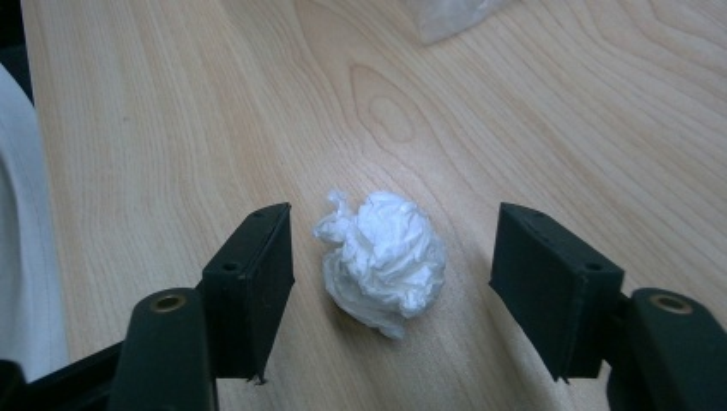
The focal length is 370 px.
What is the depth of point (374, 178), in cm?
13.3
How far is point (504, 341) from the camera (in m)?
0.107
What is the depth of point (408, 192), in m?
0.130
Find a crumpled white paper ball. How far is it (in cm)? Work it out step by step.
Position in the image: (386, 261)
Edges: (315, 226), (439, 289)
Span in the image = sqrt((439 - 315)**2 + (289 - 226)**2) = 139 px
True span ~ 3.6 cm
Depth = focal length * true span / span in the image = 370 * 3.6 / 139 = 9.6 cm
